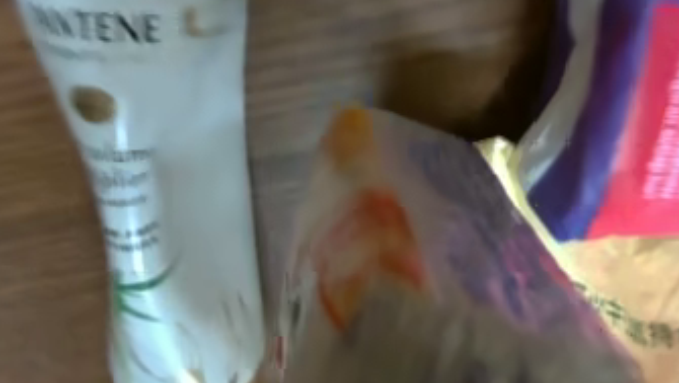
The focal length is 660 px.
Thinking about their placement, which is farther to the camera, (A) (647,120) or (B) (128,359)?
(B) (128,359)

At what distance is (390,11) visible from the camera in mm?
175

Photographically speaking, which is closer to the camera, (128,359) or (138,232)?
(138,232)

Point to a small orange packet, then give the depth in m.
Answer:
(424,327), 0.068 m

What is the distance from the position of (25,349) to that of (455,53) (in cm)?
20.0

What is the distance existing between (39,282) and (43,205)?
0.120 feet

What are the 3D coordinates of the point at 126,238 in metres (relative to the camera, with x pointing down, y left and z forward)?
(0.011, 0.051, 0.161)

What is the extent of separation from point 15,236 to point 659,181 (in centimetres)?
20.0

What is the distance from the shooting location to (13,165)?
209mm

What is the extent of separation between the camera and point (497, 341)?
67 mm

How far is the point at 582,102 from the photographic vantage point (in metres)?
0.13

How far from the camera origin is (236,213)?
0.605 feet

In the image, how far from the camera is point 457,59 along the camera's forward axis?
18.2 cm

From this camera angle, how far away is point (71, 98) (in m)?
0.14

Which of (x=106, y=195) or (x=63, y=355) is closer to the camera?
(x=106, y=195)

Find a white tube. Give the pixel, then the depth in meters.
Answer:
[140,122], 0.148 meters

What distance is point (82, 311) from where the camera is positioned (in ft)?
0.81

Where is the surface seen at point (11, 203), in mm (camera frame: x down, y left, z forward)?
(4, 106, 219)

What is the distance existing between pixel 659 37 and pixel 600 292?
0.271 feet
